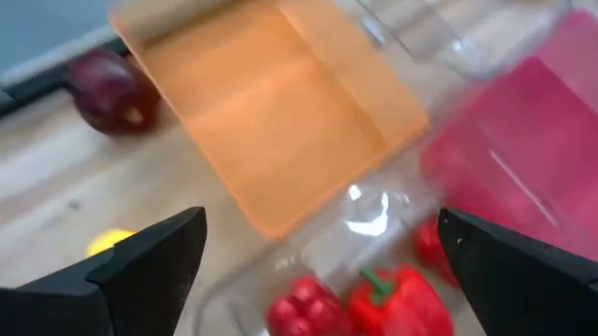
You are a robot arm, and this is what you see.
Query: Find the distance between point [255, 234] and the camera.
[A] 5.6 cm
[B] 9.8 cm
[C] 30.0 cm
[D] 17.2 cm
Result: [C]
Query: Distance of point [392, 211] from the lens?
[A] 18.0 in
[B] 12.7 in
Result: [B]
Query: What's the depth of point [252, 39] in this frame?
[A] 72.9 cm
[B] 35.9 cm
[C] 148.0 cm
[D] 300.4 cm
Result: [B]
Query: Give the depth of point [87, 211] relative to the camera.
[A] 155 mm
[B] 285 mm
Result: [B]
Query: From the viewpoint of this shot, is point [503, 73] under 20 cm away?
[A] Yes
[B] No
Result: [B]
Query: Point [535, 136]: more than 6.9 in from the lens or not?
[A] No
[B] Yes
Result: [B]
